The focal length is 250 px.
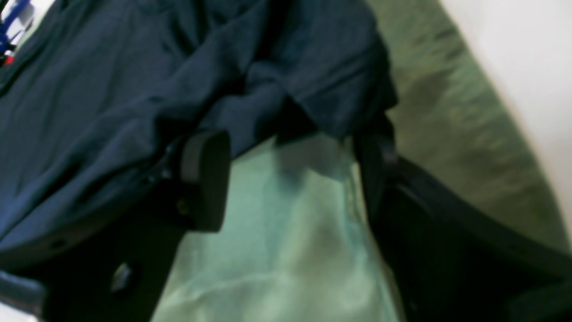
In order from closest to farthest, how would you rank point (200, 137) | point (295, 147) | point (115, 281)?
1. point (115, 281)
2. point (200, 137)
3. point (295, 147)

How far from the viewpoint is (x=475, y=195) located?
0.100m

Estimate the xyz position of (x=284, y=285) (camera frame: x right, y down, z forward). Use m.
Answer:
(-0.001, 0.064, 0.125)

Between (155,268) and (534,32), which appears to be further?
(534,32)

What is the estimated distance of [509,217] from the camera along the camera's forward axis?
9.4 centimetres

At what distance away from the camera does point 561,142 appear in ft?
0.301

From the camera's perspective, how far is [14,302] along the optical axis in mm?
42

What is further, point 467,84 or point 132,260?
point 467,84

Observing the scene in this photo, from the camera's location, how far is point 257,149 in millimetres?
133

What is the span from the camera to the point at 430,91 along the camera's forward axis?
0.378 ft

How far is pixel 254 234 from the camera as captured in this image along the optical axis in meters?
0.138

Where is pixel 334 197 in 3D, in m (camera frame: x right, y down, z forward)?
(0.022, 0.016, 0.111)

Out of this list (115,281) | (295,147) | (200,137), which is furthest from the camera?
(295,147)

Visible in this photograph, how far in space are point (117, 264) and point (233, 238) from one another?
3.37 inches

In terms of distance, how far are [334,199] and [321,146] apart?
2.6 cm

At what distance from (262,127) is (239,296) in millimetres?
94

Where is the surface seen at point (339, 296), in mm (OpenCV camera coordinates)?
(25, 63, 114)

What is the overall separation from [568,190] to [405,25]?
99 mm

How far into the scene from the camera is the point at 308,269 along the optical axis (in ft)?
0.398

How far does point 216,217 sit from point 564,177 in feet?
0.432

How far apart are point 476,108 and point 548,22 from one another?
4.5 cm

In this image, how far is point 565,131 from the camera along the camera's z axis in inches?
3.61
